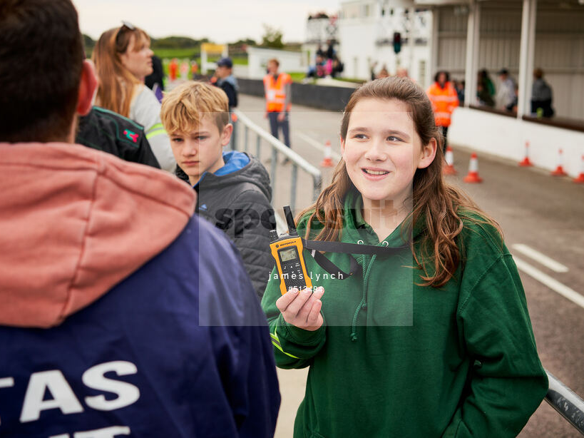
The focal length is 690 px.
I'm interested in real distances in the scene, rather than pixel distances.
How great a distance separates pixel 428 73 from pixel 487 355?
20943mm

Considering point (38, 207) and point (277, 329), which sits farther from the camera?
point (277, 329)

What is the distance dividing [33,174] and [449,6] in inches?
853

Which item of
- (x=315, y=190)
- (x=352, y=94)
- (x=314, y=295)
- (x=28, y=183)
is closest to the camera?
(x=28, y=183)

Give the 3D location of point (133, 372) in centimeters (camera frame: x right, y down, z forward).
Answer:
(-28, 27, 121)

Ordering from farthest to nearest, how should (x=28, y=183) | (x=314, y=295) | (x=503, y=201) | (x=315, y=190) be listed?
1. (x=503, y=201)
2. (x=315, y=190)
3. (x=314, y=295)
4. (x=28, y=183)

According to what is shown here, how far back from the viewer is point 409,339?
1.93 meters

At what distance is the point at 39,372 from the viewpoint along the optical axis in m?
1.17

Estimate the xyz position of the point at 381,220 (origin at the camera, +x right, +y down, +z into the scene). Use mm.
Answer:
(282, 6, 2151)

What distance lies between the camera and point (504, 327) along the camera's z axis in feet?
6.13

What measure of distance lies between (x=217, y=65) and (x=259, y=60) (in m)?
49.1

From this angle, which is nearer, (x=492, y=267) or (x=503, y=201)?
(x=492, y=267)

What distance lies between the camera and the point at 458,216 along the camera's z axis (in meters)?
2.04

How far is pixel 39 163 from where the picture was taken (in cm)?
113

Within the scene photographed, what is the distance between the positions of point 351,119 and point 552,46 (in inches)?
866

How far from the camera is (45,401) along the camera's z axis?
119cm

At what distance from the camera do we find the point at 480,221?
6.62 ft

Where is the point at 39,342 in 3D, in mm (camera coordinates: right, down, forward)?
(-421, 205, 1154)

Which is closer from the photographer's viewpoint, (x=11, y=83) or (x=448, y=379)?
(x=11, y=83)

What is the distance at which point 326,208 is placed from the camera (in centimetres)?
220

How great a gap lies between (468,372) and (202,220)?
3.51ft

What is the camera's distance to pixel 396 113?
2092mm

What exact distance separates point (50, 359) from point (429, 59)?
71.7 feet
